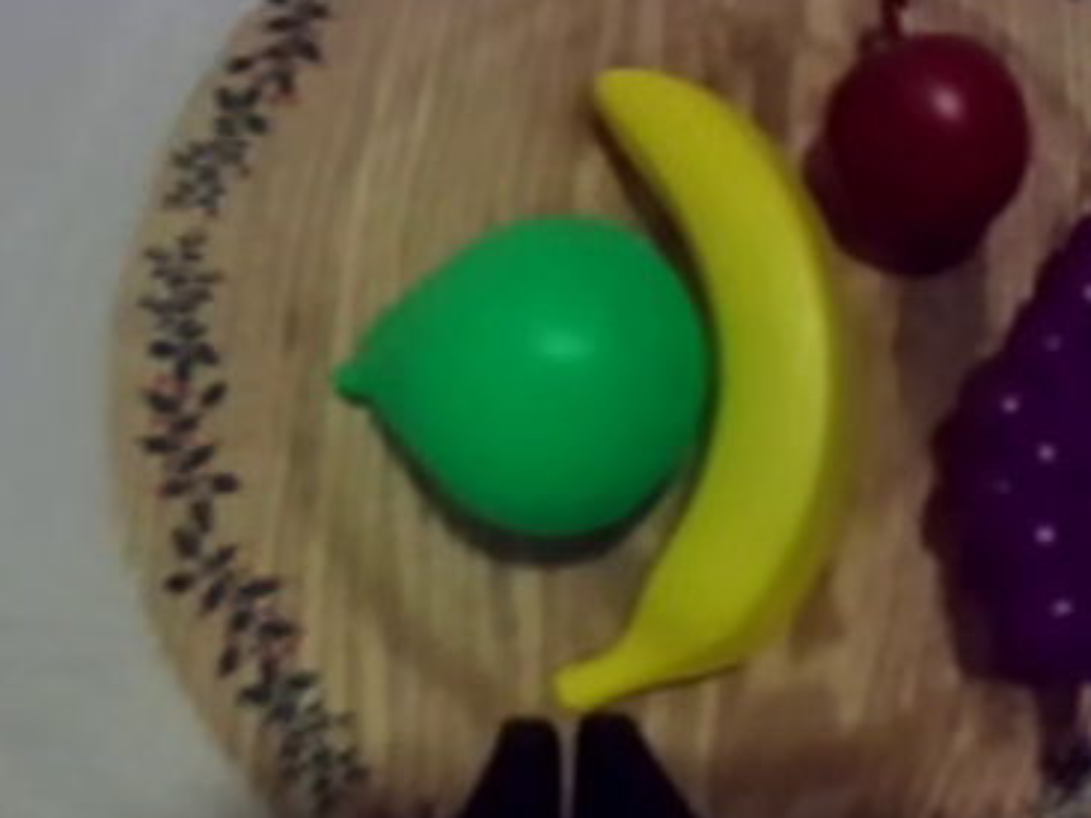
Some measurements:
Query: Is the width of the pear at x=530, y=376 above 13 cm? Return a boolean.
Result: False
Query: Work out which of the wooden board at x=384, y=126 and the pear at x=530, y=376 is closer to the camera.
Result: The pear
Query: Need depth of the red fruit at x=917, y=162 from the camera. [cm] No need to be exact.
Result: 24 cm
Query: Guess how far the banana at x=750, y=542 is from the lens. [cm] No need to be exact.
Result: 25 cm
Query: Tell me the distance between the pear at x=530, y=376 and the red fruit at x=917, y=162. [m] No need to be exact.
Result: 0.10 m
